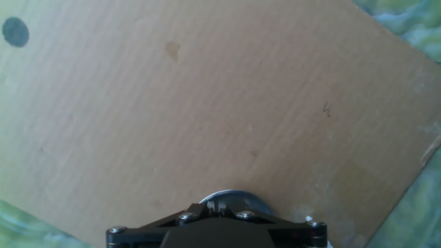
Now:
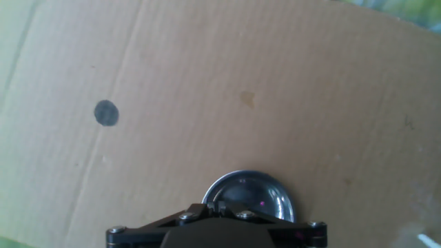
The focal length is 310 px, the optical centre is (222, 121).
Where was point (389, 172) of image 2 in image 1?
[296, 153]
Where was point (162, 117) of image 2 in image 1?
[77, 50]
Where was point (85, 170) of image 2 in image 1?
out of view
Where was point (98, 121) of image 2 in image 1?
[6, 40]
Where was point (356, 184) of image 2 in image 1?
[262, 158]
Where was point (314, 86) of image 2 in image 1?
[243, 52]
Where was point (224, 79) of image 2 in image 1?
[151, 23]
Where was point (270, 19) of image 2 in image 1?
out of view
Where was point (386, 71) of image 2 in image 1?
[317, 53]
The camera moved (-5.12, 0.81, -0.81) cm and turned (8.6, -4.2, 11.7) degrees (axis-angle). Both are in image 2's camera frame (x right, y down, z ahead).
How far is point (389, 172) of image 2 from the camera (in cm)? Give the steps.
Same point in image 1: (296, 153)
Lens distortion: small
Without the rotation = (296, 153) rotated by (-8.6, 4.2, -11.7) degrees = (333, 183)
Parallax in x = 333 − 389 = -56 px
Pixels from centre = 333 − 222 = 111 px
Depth = (focal length × move right − pixels from centre × move ahead) ÷ parallax = (310 × (-5.12) − 111 × (-0.81)) ÷ (-56) = (-1587.2 − (-89.91)) ÷ (-56) = -1497.29 ÷ (-56) = 26.7 cm
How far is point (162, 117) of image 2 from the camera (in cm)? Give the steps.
Same point in image 1: (77, 50)
Lens distortion: small
Without the rotation = (77, 50) rotated by (-8.6, 4.2, -11.7) degrees = (100, 126)
Parallax in x = 100 − 162 = -62 px
Pixels from centre = 100 − 222 = -122 px
Depth = (focal length × move right − pixels from centre × move ahead) ÷ parallax = (310 × (-5.12) − (-122) × (-0.81)) ÷ (-62) = (-1587.2 − 98.82) ÷ (-62) = -1686.02 ÷ (-62) = 27.2 cm
